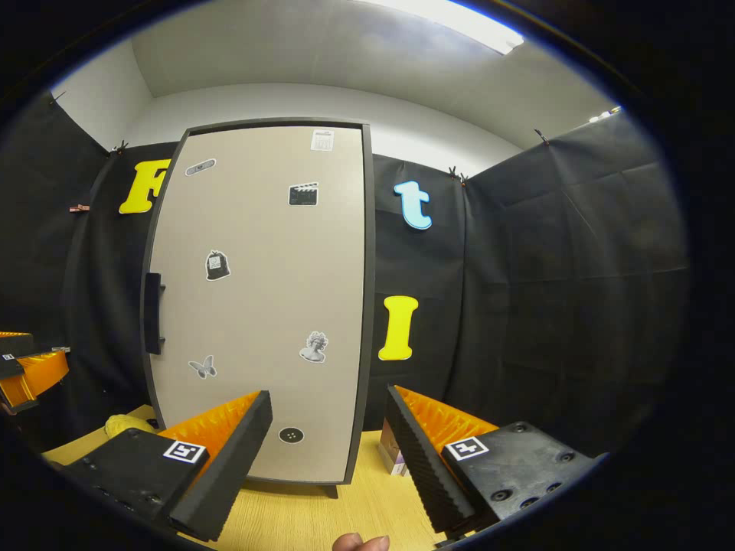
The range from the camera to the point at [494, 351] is 88.4 cm.
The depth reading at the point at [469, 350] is 100.4 cm.
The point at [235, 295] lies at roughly 31.8 cm from the camera.
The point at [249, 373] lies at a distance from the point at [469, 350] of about 97.5 cm.
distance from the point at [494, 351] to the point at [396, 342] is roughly 43.5 cm
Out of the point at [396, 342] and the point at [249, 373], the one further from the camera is the point at [396, 342].
